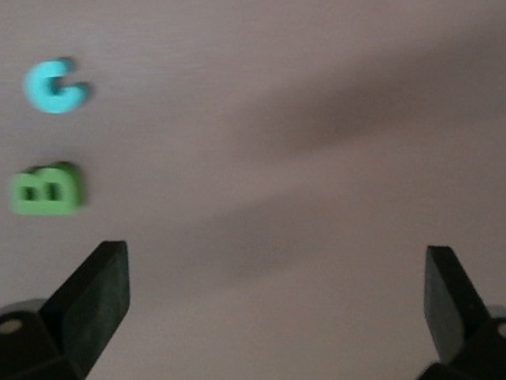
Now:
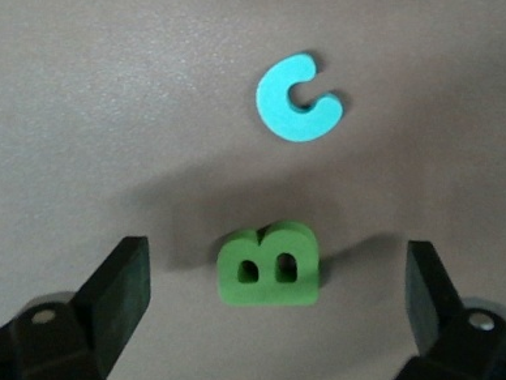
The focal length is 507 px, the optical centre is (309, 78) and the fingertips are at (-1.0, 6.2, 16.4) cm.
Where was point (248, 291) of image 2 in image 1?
[31, 206]
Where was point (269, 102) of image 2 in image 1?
[31, 89]
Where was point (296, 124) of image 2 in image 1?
[50, 103]
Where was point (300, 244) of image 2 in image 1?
[64, 177]
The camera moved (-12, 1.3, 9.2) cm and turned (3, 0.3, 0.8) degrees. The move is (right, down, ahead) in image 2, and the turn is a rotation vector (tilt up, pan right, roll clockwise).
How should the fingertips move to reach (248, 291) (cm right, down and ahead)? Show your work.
In image 1: (31, 206)
Lens distortion: small
Corrected for the turn = (31, 206) rotated by (-3, -0.3, -0.8) degrees = (25, 239)
Disparity in x = 25 − 248 = -223 px
Pixels from centre = 25 − 309 = -284 px
Depth = (focal length × move right − pixels from centre × move ahead) ÷ disparity = (507 × (-12) − (-284) × 9.2) ÷ (-223) = (-6084 − (-2612.8)) ÷ (-223) = -3471.2 ÷ (-223) = 15.6 cm
Right of the camera = (x − centre x) × depth ÷ focal length = (248 − 309) × 15.6 ÷ 507 = -1.9 cm
Down from the camera = (y − centre y) × depth ÷ focal length = (291 − 78) × 15.6 ÷ 507 = 6.6 cm
Offset = (right, down, depth) − fingertips = (-1.9, 6.6, 15.6) − (-1.0, 6.2, 16.4) = (-0.9, 0.4, -0.8) cm
Would the fingertips close on that exact spot? yes
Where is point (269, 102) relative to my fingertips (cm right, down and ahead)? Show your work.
In image 1: (31, 89)
Lens distortion: small
Corrected for the turn = (31, 89) rotated by (-3, -0.3, -0.8) degrees = (27, 120)
Disparity in x = 27 − 269 = -242 px
Pixels from centre = 27 − 309 = -282 px
Depth = (focal length × move right − pixels from centre × move ahead) ÷ disparity = (507 × (-12) − (-282) × 9.2) ÷ (-242) = (-6084 − (-2594.4)) ÷ (-242) = -3489.6 ÷ (-242) = 14.4 cm
Right of the camera = (x − centre x) × depth ÷ focal length = (269 − 309) × 14.4 ÷ 507 = -1.1 cm
Down from the camera = (y − centre y) × depth ÷ focal length = (102 − 78) × 14.4 ÷ 507 = 0.7 cm
Offset = (right, down, depth) − fingertips = (-1.1, 0.7, 14.4) − (-1.0, 6.2, 16.4) = (-0.1, -5.5, -2.0) cm
Would the fingertips close on that exact spot? no
